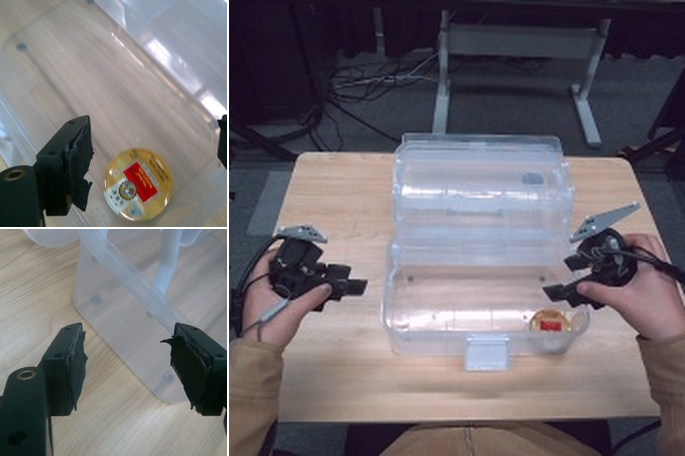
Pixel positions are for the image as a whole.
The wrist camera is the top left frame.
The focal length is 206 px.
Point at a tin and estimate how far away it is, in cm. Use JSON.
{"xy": [138, 190], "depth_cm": 19.7}
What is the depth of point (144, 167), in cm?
20.3
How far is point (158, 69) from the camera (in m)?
0.265
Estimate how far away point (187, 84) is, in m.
0.257
